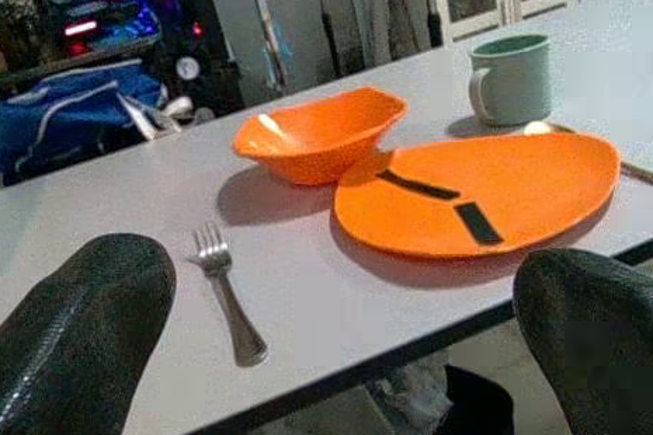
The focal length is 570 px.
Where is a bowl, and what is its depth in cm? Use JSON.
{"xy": [327, 124], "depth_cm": 66.1}
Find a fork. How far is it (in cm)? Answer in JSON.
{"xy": [215, 258], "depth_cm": 47.4}
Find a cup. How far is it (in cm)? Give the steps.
Pixel: (511, 68)
Endpoints: (470, 82), (549, 79)
Span in the image = sqrt((549 - 470)^2 + (82 - 79)^2) = 79 px
True span ≈ 7.8 cm
Distance from the camera = focal length * true span / span in the image = 570 * 7.8 / 79 = 56.3 cm
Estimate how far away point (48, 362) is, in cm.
6.5
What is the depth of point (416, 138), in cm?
63.1
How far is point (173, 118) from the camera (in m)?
1.067
